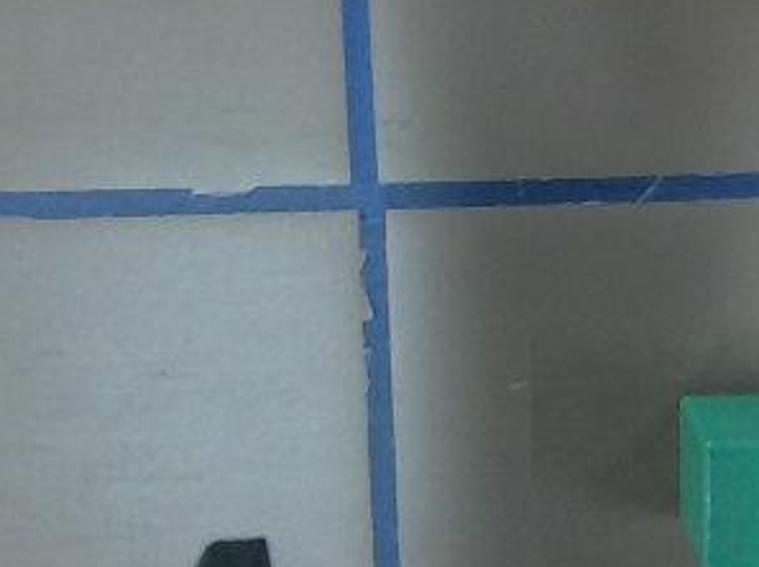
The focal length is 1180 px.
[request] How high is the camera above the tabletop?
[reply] 16.8 in
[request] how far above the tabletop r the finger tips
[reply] 10.8 in
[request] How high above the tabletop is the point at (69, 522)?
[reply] 0.0 in
